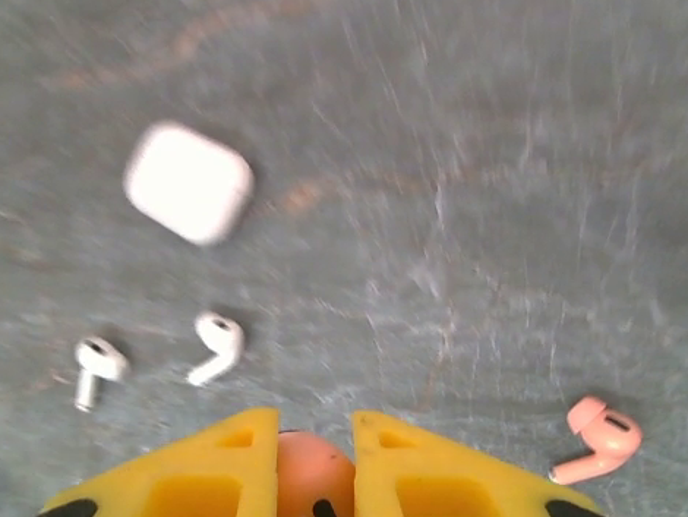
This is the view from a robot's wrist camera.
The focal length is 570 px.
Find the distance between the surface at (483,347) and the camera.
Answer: About 0.217 m
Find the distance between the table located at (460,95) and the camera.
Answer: About 0.237 m
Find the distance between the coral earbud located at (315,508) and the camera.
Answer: About 0.085 m
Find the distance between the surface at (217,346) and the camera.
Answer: About 0.239 m
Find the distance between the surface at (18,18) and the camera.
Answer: About 0.337 m
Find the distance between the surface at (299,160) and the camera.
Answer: About 0.256 m
